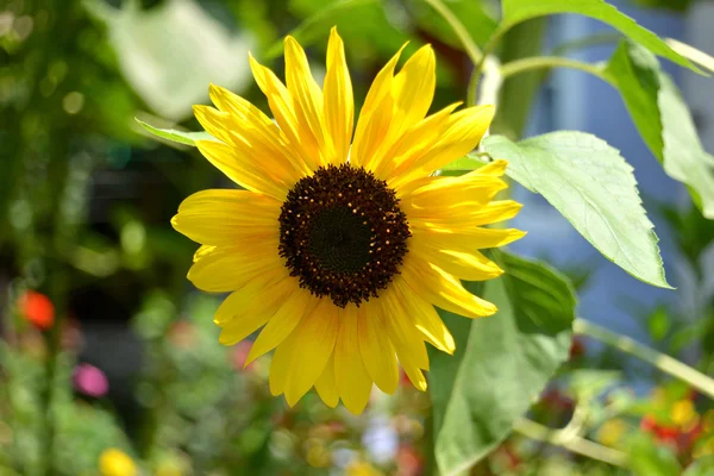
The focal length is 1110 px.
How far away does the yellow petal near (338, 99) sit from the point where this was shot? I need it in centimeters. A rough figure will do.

39 centimeters.

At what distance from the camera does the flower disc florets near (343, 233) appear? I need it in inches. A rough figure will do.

18 inches.

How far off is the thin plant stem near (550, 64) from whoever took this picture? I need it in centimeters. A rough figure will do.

46 centimeters.

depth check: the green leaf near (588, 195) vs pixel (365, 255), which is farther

Pixel (365, 255).

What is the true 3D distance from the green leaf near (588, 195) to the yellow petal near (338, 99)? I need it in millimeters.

95 millimeters.

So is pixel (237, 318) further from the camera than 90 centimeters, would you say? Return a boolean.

False

